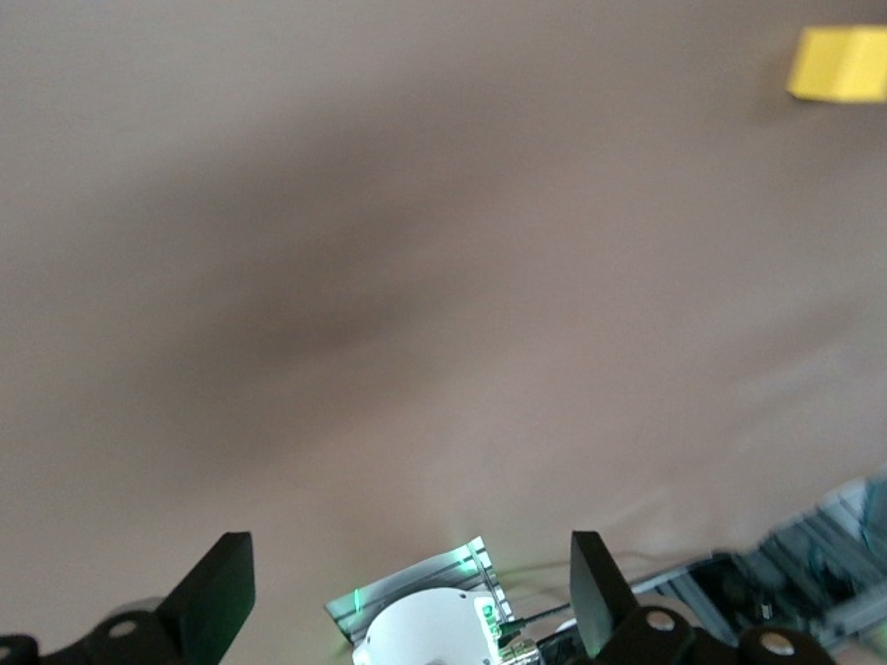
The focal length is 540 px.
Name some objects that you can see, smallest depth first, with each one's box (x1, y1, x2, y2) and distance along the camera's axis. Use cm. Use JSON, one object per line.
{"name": "yellow block", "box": [787, 25, 887, 103], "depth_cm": 42.3}
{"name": "metal aluminum profile", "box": [326, 538, 514, 644], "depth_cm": 64.9}

